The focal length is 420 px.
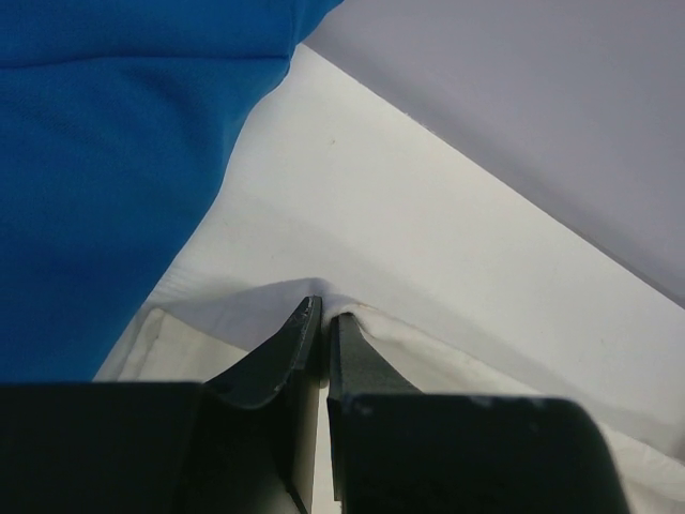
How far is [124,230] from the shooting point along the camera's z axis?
16.9cm

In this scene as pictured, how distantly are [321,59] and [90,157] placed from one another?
0.191 metres

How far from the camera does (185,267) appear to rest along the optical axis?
9.21 inches

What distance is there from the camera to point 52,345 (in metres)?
0.158

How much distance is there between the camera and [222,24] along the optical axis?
0.550ft

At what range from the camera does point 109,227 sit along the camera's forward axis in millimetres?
164

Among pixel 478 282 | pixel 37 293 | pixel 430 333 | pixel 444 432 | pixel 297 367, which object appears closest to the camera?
pixel 444 432

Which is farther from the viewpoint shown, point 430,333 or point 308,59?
point 430,333

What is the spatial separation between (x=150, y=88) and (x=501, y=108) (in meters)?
0.252

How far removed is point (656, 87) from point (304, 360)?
0.292 metres

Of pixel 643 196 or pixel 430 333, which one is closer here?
pixel 430 333

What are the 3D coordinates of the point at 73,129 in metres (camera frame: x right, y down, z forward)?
(-0.094, -0.047, 0.147)

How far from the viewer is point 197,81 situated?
168 millimetres

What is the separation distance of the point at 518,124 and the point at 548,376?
225 millimetres

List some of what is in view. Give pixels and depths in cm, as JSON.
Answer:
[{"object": "blue t-shirt", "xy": [108, 161], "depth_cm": 15.6}]

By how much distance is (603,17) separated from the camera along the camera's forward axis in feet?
0.738

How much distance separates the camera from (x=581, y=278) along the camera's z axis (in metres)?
0.422

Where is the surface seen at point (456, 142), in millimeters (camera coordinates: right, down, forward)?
(97, -99, 351)
